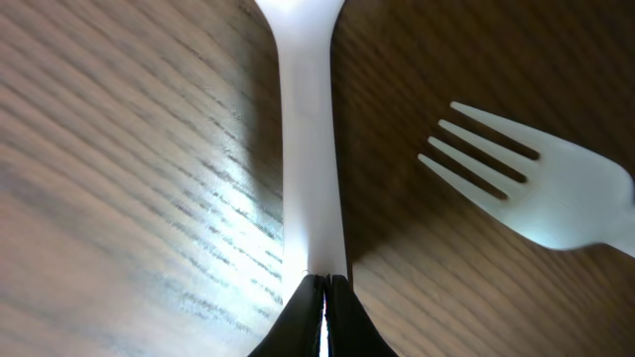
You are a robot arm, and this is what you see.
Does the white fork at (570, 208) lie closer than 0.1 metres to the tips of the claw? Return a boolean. true
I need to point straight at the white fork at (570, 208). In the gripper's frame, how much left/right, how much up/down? right: 0.071 metres, then up: 0.026 metres
